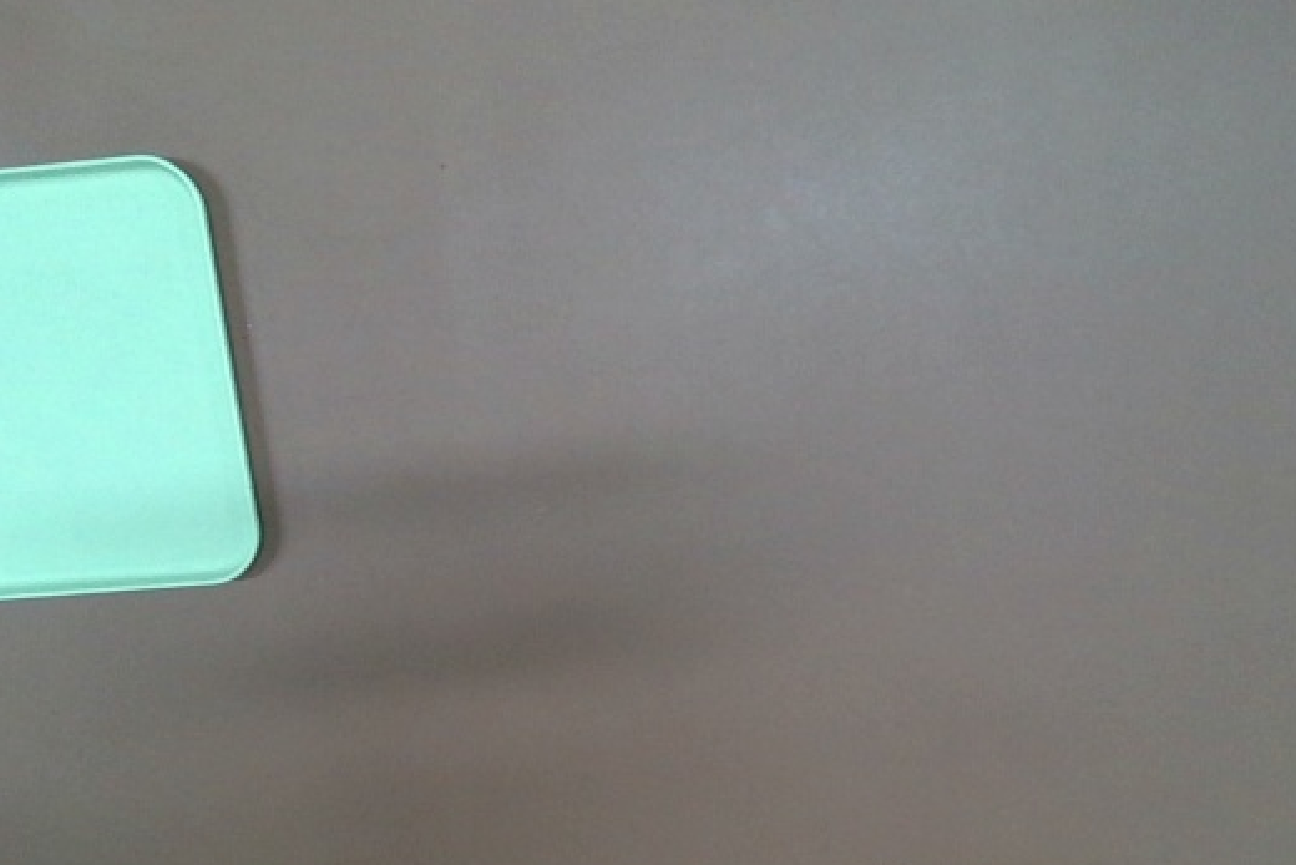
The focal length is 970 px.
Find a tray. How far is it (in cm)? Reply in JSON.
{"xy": [43, 437], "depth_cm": 61.9}
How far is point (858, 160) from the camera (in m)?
0.559
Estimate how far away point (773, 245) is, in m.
0.573
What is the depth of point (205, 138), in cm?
57.4
